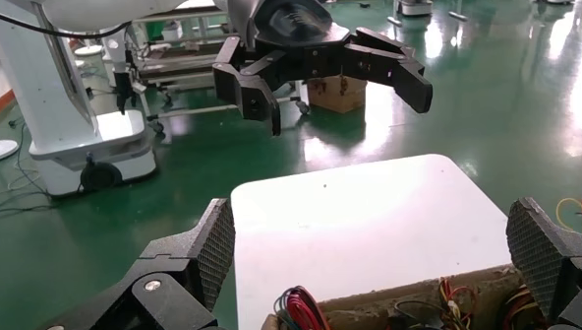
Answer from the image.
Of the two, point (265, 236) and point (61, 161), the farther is point (61, 161).
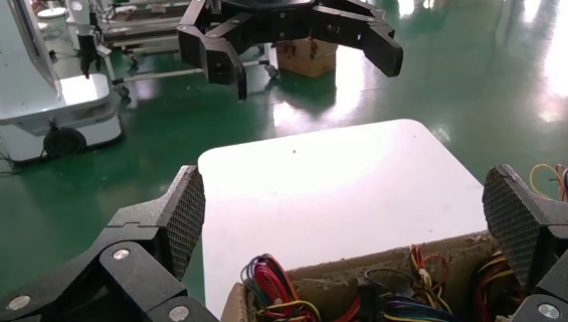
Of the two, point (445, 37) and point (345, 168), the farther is point (445, 37).
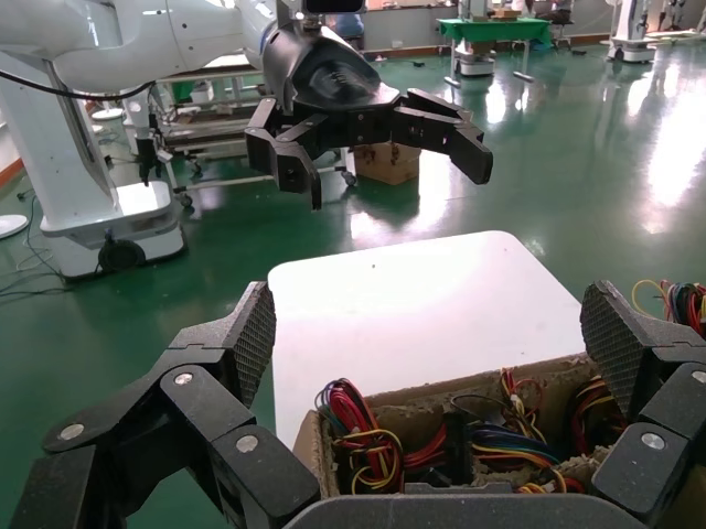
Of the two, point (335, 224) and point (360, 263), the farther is point (335, 224).
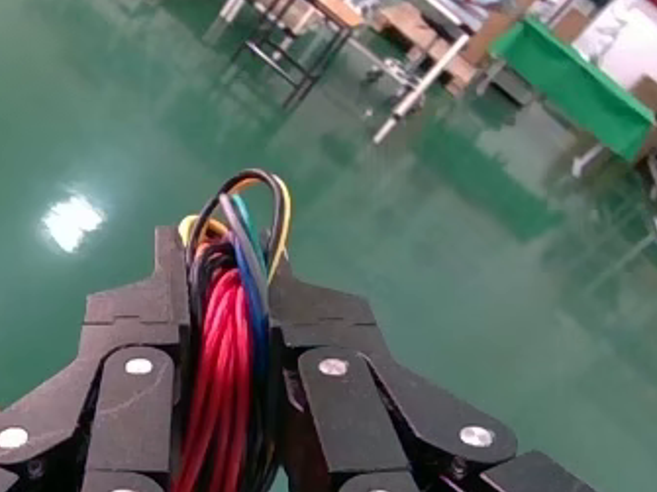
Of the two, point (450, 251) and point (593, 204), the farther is point (593, 204).
